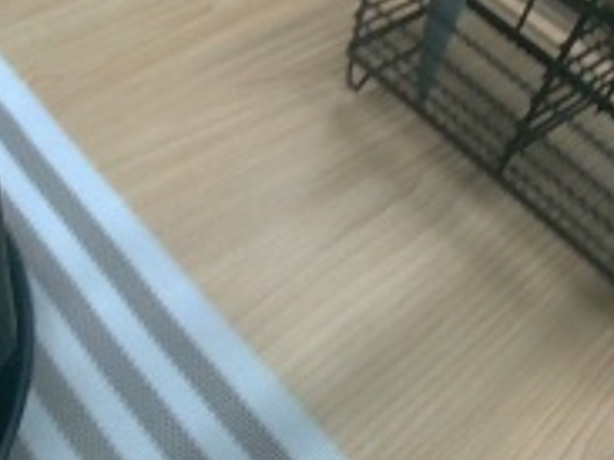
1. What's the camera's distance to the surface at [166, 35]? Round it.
38cm
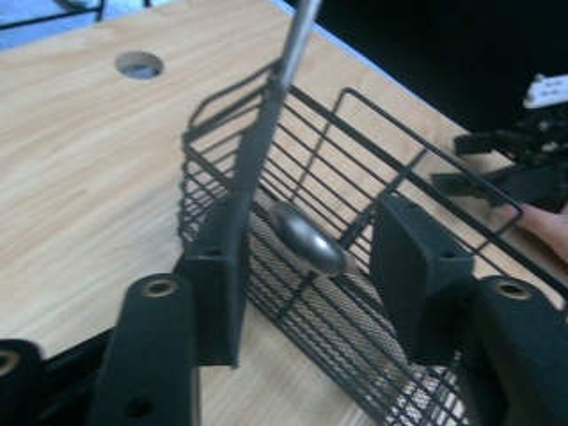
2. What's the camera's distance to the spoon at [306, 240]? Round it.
17cm
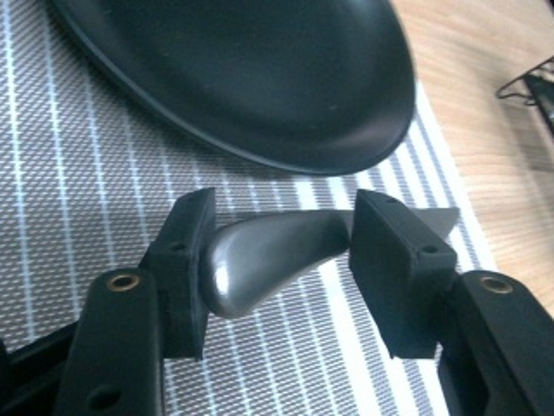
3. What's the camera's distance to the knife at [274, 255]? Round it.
10cm
